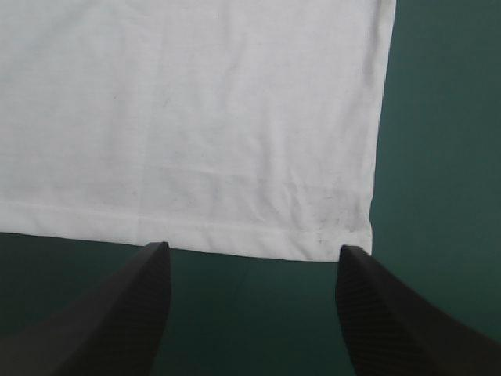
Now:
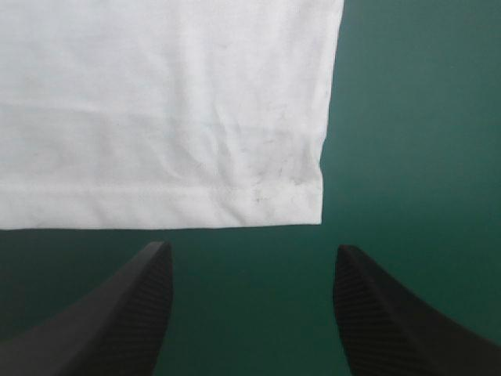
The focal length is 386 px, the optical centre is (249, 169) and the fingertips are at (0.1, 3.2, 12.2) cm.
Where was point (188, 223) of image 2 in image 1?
[268, 254]
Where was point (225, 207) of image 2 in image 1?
[295, 244]
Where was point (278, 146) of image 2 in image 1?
[335, 201]
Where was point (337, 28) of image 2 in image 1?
[377, 119]
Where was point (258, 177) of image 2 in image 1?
[321, 224]
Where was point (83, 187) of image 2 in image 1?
[201, 223]
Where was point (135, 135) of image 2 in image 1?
[236, 189]
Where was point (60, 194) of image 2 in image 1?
[187, 226]
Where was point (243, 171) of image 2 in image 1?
[309, 219]
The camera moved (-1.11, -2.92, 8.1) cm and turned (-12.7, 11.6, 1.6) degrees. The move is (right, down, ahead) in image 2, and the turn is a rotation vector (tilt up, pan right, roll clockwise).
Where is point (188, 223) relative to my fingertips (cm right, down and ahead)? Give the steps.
In image 1: (268, 254)
Lens distortion: small
Corrected for the turn = (268, 254) rotated by (12.7, -11.6, -1.6) degrees = (191, 168)
Shift in y = 168 - 223 = -55 px
Pixels from centre = 168 - 169 = -1 px
Depth = (focal length * move down - pixels from centre * move ahead) / shift = (386 * (-2.92) - (-1) * 8.1) / (-55) = (-1127.12 - (-8.1)) / (-55) = -1119.02 / (-55) = 20.3 cm
Right of the camera = (x - centre x) * depth / focal length = (188 - 249) * 20.3 / 386 = -3.2 cm
Down from the camera = (y - centre y) * depth / focal length = (223 - 169) * 20.3 / 386 = 2.8 cm
From the fingertips = (right, down, depth) - fingertips = (-3.2, 2.8, 20.3) - (0.1, 3.2, 12.2) = (-3.3, -0.4, 8.1) cm
Between the fingers? no
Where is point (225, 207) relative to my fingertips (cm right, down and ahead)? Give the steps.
In image 1: (295, 244)
Lens distortion: small
Corrected for the turn = (295, 244) rotated by (12.7, -11.6, -1.6) degrees = (217, 157)
Shift in y = 157 - 207 = -50 px
Pixels from centre = 157 - 169 = -12 px
Depth = (focal length * move down - pixels from centre * move ahead) / shift = (386 * (-2.92) - (-12) * 8.1) / (-50) = (-1127.12 - (-97.2)) / (-50) = -1029.92 / (-50) = 20.6 cm
Right of the camera = (x - centre x) * depth / focal length = (225 - 249) * 20.6 / 386 = -1.3 cm
Down from the camera = (y - centre y) * depth / focal length = (207 - 169) * 20.6 / 386 = 2.0 cm
From the fingertips = (right, down, depth) - fingertips = (-1.3, 2.0, 20.6) - (0.1, 3.2, 12.2) = (-1.4, -1.2, 8.4) cm
Between the fingers? no
